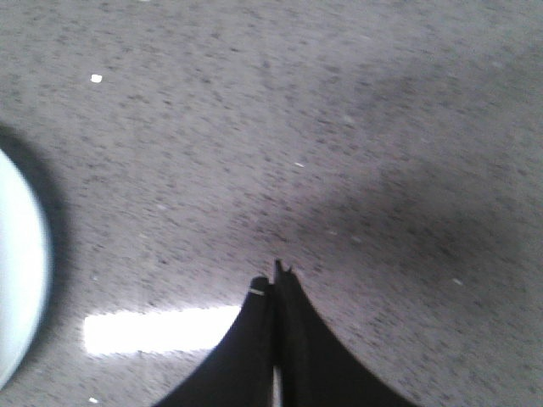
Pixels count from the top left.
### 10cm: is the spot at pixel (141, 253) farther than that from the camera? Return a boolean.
True

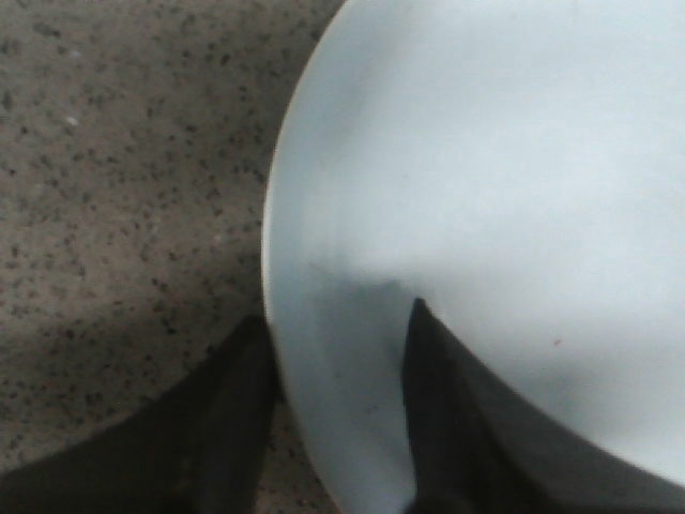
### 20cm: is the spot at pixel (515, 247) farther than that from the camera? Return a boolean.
False

